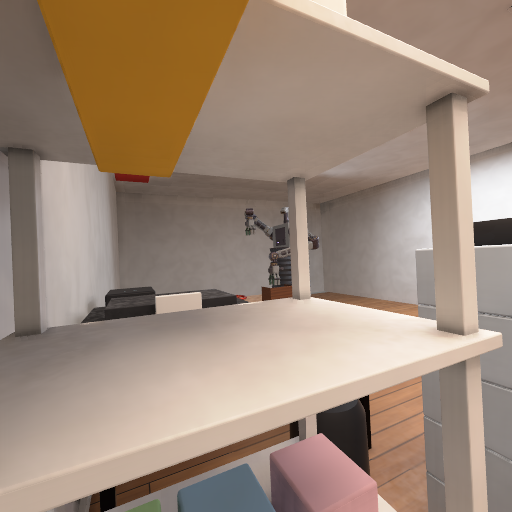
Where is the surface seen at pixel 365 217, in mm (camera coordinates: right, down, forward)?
(2745, -965, 6641)

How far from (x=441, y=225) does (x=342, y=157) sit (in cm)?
30.3

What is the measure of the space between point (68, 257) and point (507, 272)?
1.645 m

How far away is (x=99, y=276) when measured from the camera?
2.323 m

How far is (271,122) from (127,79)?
1.056 feet

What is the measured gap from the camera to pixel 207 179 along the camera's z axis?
5.234 meters

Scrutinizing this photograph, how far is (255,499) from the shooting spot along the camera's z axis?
481 millimetres

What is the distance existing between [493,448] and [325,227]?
24.595ft

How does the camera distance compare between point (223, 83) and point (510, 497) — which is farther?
point (510, 497)

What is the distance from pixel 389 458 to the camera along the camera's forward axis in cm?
144.9

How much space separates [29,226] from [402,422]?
2.199m

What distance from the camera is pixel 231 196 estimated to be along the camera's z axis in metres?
6.752

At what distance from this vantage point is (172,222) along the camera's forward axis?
6327mm

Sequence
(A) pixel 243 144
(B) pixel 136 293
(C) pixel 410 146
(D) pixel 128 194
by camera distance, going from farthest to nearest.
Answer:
1. (D) pixel 128 194
2. (C) pixel 410 146
3. (B) pixel 136 293
4. (A) pixel 243 144

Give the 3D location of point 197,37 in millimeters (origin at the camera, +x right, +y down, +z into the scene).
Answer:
(-32, -118, 143)

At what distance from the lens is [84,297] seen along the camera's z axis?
157.4 centimetres

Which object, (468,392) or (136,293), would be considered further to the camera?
(136,293)

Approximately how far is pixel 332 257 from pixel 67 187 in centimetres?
725.9

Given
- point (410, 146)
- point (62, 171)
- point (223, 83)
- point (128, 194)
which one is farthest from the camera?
point (128, 194)

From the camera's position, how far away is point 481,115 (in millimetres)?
3194

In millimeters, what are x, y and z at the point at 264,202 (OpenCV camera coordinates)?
(237, -1492, 7389)

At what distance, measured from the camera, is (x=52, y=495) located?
6.42 inches

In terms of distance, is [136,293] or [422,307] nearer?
[422,307]
